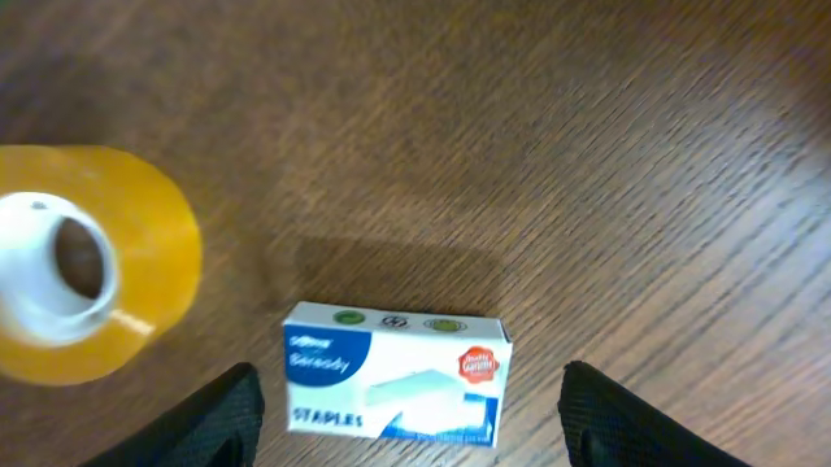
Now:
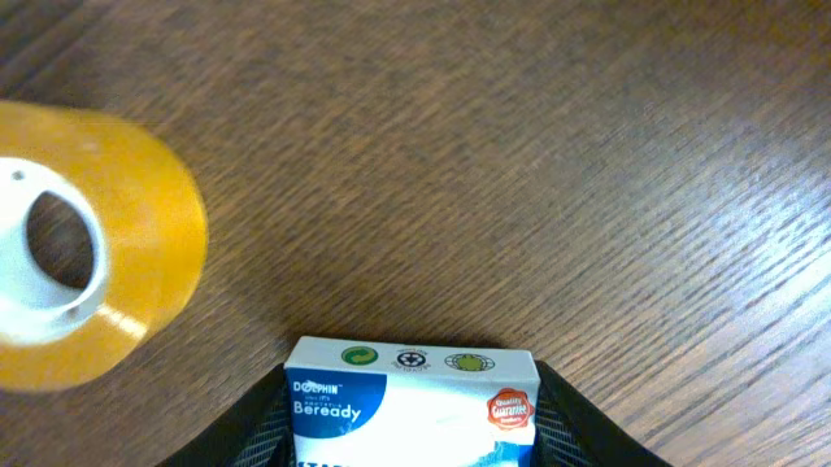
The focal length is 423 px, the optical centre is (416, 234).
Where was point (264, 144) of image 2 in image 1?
[239, 158]
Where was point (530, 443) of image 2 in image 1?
[496, 395]
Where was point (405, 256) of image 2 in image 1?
[373, 243]
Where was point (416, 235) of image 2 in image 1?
[379, 223]
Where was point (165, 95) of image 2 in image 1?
[153, 126]
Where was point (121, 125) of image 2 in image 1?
[118, 155]
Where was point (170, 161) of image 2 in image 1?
[163, 182]
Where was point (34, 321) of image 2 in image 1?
[61, 325]
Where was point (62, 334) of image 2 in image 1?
[85, 335]
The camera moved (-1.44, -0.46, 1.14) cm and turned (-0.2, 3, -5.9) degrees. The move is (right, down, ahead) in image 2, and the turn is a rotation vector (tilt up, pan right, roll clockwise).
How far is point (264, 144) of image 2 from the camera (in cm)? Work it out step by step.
Match in image 1: (239, 158)
Lens distortion: small
With the camera's turn undone = (239, 158) rotated by (0.2, -3, 5.9) degrees = (221, 135)
Disparity in x = 221 − 264 = -43 px
Pixels from centre = 221 − 416 = -195 px
Depth = (focal length × move right − pixels from centre × move ahead) ÷ disparity = (423 × (-1.44) − (-195) × 1.14) ÷ (-43) = (-609.12 − (-222.3)) ÷ (-43) = -386.82 ÷ (-43) = 9.0 cm
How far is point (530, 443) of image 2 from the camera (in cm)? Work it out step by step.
Match in image 1: (496, 395)
Lens distortion: small
With the camera's turn undone = (496, 395) rotated by (0.2, -3, 5.9) degrees = (457, 398)
Disparity in x = 457 − 530 = -73 px
Pixels from centre = 457 − 416 = 41 px
Depth = (focal length × move right − pixels from centre × move ahead) ÷ disparity = (423 × (-1.44) − 41 × 1.14) ÷ (-73) = (-609.12 − 46.74) ÷ (-73) = -655.86 ÷ (-73) = 9.0 cm
